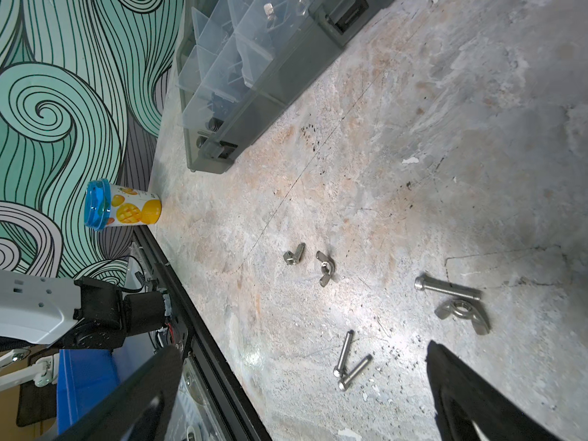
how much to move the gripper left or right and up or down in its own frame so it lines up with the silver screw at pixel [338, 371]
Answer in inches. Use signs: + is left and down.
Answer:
[-1.3, 4.1]
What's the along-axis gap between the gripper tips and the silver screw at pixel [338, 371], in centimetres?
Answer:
6.5
